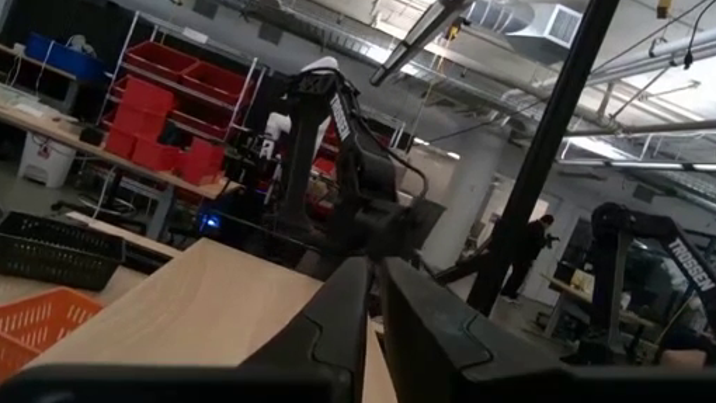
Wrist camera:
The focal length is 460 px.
Measured from the camera, the point at (681, 200) sits behind the point at (309, 136) by 3.88 m.
From the lens, the point at (277, 14) is about 4.41 m away.
Measured from the camera, the point at (252, 18) is 4.46 m away.
The distance between the lens and the point at (552, 40) is 3.19 m.
